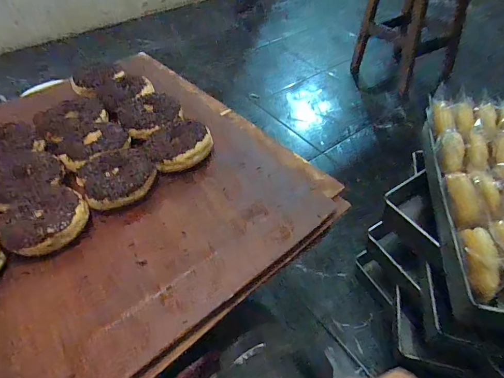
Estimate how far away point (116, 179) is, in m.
0.396
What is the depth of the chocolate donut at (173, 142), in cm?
46.0
